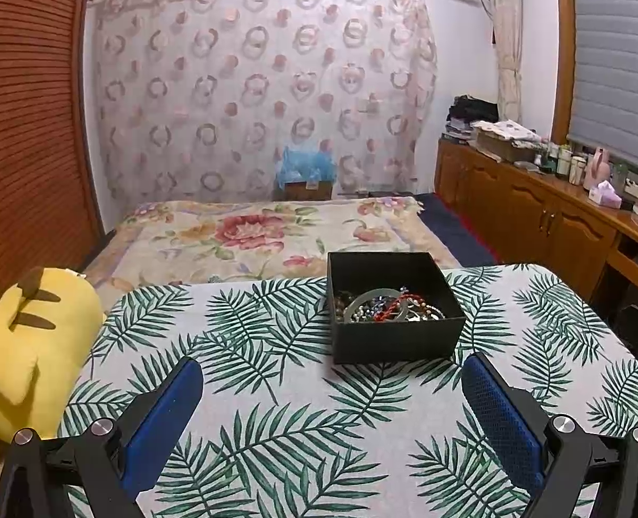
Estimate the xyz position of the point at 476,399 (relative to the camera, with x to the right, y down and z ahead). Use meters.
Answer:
(0.054, 0.048, 0.095)

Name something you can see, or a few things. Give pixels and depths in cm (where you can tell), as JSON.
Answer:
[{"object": "floral cover", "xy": [254, 235], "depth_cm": 118.9}, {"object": "black open box", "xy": [396, 340], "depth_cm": 28.9}, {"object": "palm-leaf table cloth", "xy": [307, 434], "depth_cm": 23.8}, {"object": "yellow plush toy", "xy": [29, 350]}]

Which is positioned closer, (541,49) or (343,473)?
(343,473)

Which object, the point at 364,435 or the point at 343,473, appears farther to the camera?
the point at 364,435

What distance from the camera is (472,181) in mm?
1841

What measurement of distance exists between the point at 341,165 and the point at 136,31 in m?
1.711

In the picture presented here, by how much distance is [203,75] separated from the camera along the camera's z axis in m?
1.698

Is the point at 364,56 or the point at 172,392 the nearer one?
the point at 172,392

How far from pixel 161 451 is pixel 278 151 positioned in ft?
6.997

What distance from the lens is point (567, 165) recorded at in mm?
1354

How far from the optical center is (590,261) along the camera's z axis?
3.348 ft

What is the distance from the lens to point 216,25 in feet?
5.076

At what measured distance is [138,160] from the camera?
6.078 feet

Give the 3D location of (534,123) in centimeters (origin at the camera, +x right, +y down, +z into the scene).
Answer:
(139.9, -90.9, 163.9)

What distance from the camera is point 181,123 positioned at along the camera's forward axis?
1.812 metres

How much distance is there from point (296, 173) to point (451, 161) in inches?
42.25

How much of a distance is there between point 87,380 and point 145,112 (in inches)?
79.06

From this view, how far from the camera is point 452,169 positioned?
2049mm
